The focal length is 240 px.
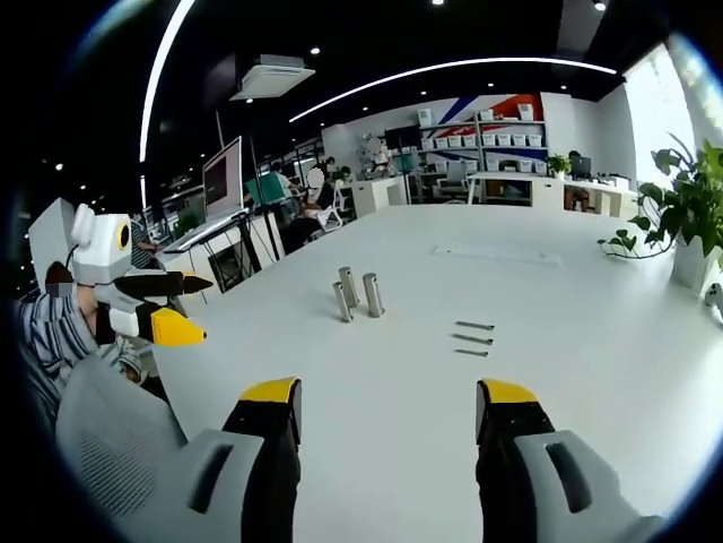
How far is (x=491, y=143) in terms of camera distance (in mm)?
3871

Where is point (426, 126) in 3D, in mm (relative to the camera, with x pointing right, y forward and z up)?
(1145, 4590, 3437)

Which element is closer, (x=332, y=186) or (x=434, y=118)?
(x=332, y=186)

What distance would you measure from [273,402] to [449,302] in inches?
12.42

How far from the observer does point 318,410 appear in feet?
0.708

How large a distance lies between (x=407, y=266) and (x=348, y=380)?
303mm

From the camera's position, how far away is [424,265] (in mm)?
493

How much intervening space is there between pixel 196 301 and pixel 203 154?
4.011 metres

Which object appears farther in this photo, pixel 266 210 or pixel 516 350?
pixel 266 210

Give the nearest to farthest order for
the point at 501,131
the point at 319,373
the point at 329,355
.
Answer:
the point at 319,373, the point at 329,355, the point at 501,131

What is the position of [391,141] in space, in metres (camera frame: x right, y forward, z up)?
(0.259, 3.611, 2.298)

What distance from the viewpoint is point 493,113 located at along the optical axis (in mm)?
3678

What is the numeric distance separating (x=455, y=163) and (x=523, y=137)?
1627 millimetres

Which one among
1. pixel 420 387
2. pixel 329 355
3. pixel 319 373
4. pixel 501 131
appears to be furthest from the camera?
pixel 501 131

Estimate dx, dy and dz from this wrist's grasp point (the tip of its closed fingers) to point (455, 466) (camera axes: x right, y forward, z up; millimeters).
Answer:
(60, 14, -91)

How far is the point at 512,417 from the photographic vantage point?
6.6 centimetres

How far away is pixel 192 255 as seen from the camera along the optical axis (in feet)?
5.039

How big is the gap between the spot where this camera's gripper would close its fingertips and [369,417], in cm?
10.6

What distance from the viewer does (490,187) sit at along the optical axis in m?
4.189

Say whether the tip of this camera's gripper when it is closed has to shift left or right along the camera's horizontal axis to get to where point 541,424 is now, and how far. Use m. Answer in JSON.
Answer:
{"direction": "right", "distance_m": 0.054}

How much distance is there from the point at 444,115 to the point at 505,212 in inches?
201.20

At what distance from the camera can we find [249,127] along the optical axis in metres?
1.488

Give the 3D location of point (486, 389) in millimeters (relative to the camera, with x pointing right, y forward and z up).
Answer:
(48, 88, -49)

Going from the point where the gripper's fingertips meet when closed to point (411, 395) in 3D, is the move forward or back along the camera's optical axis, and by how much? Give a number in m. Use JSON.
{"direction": "forward", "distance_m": 0.093}

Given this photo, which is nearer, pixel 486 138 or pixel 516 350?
pixel 516 350

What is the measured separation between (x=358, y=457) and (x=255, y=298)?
421mm

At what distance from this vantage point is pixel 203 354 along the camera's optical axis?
0.313 meters
